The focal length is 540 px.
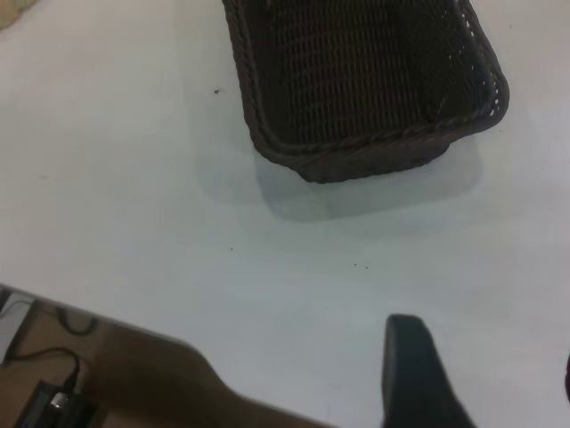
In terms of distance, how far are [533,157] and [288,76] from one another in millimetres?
240

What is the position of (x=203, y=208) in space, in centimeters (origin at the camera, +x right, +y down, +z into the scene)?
(-6.9, -0.9, 48.5)

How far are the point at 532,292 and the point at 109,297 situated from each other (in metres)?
0.343

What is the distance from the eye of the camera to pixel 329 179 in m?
0.481

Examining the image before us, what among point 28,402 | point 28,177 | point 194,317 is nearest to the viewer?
point 194,317

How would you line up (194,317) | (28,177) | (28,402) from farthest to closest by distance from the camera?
1. (28,402)
2. (28,177)
3. (194,317)

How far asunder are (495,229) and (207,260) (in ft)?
0.808

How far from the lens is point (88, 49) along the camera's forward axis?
577mm

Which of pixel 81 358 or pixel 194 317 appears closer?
pixel 194 317

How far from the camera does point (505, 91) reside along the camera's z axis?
0.400 m

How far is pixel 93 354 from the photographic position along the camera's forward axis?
1321 mm

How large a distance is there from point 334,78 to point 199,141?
0.480 ft

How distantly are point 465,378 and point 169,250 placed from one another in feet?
0.847

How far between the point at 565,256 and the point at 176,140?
14.02 inches

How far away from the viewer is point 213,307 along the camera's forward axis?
1.452 ft

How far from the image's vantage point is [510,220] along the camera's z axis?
46.5cm

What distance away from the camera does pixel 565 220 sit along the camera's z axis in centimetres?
46.3

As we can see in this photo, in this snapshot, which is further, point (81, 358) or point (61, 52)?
point (81, 358)

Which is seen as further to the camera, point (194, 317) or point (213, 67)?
point (213, 67)

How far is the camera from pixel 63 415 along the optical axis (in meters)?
1.214

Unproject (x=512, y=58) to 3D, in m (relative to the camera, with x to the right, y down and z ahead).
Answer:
(0.231, -0.159, 0.545)

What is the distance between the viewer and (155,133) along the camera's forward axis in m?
0.524

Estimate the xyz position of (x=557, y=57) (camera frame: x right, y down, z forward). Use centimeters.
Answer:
(27.6, -16.0, 54.3)
